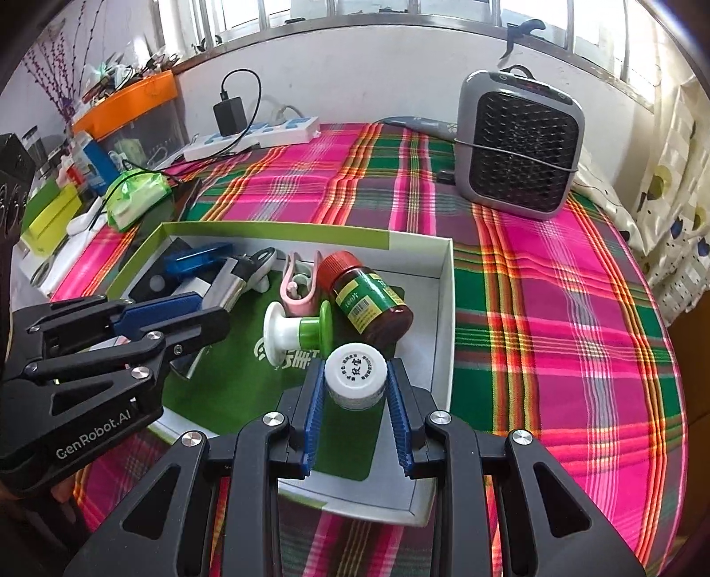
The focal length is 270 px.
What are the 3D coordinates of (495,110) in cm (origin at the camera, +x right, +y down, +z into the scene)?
(11.0, -14.4, 15.3)

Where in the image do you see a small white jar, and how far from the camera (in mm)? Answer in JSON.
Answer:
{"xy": [355, 375], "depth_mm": 108}

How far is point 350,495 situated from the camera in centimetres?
9.9

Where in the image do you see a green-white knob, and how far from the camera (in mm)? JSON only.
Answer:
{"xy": [302, 331], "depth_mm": 128}

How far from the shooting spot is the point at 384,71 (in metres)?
0.338

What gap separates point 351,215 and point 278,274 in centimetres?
8.5

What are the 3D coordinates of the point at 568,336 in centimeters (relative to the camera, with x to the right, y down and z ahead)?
(14.3, 2.6, 13.9)

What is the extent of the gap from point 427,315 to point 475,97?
17.5 centimetres

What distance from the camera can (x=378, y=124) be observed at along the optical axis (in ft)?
1.308

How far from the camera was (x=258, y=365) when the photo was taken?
5.68 inches

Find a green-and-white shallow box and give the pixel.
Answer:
[446,284]

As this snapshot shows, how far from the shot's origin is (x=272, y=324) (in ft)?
0.411

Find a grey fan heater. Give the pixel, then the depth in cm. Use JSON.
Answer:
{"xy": [522, 142], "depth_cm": 16.2}

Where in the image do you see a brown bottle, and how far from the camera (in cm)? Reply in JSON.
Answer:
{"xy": [373, 298], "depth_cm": 12.9}

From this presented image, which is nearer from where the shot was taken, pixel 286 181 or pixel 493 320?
pixel 493 320

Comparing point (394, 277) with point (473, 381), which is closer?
point (473, 381)

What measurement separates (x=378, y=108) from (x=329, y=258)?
39.7 cm

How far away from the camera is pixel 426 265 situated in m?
0.166

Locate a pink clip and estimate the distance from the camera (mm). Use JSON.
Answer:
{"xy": [302, 278], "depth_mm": 163}

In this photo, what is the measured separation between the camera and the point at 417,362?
13.9cm

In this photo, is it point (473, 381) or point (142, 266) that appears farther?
point (142, 266)

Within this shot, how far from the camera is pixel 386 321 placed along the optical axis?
124mm

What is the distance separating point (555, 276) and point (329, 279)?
17.4 cm
